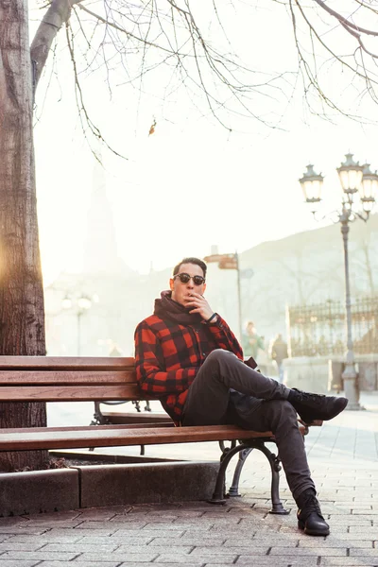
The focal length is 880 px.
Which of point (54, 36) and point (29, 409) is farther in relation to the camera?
point (54, 36)

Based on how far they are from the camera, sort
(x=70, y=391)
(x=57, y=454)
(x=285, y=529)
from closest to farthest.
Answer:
(x=285, y=529) < (x=70, y=391) < (x=57, y=454)

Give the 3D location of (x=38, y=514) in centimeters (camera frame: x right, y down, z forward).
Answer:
(-83, 128, 487)

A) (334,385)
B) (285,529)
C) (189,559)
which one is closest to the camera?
(189,559)

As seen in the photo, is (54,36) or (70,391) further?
(54,36)

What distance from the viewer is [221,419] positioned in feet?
16.8

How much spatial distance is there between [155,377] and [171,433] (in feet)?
1.63

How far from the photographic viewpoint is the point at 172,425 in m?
5.41

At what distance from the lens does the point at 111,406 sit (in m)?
20.1

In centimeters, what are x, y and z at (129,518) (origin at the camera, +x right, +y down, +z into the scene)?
(-32, 128, 479)

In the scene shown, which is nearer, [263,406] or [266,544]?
[266,544]

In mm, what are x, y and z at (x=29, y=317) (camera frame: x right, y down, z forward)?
(-1065, 224, 5891)

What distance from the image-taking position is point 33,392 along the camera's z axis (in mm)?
5074

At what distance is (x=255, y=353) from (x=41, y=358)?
16848 mm

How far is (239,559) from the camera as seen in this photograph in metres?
3.70

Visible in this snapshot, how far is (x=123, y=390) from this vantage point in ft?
17.7

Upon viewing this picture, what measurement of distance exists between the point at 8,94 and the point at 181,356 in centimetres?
221

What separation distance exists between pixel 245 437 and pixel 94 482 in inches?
36.3

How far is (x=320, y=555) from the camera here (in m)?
3.77

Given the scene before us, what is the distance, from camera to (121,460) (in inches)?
240

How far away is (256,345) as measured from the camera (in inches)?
851

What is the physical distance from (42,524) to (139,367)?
1105mm

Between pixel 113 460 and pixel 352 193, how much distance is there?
460 inches
